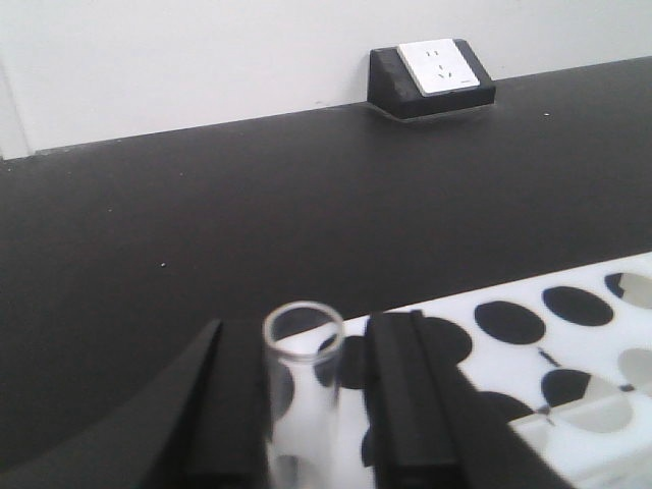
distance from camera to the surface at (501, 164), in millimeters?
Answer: 516 millimeters
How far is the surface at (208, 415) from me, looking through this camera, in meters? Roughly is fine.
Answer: 0.08 meters
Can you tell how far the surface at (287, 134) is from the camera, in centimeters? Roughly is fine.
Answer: 59 centimeters
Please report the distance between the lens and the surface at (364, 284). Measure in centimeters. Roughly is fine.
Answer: 35 centimeters
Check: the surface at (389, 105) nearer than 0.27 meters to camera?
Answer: No
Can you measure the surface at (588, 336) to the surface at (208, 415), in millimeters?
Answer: 137 millimeters
